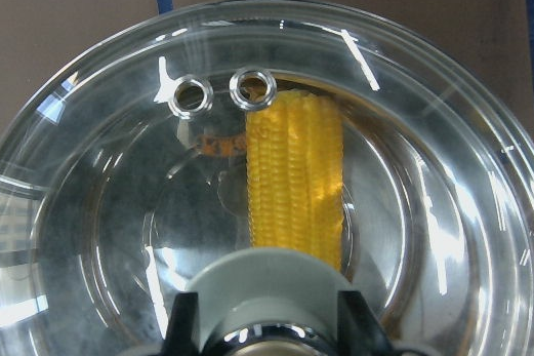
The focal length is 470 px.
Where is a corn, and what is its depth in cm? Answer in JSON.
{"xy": [295, 174], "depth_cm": 23.4}
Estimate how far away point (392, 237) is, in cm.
26.0
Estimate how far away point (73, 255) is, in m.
0.232
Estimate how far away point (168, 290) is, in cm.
27.2
